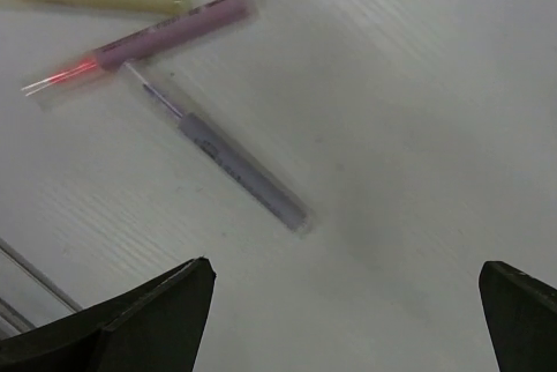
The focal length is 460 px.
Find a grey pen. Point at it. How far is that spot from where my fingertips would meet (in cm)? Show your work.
Where the fingertips would meet: at (343, 269), depth ~ 14.9 cm
Grey pen: at (256, 181), depth ~ 22.8 cm
Forward = object depth - fingertip depth = 22.8 - 14.9 = 7.9 cm
Right of the fingertips ~ -4.3 cm
Down from the fingertips ~ -3.3 cm
Distance = sqrt(forward**2 + right**2 + down**2) = sqrt(7.9**2 + (-4.3)**2 + (-3.3)**2) = 9.6 cm
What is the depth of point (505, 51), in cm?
23.0
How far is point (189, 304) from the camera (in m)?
0.13
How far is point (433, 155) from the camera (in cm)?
23.3
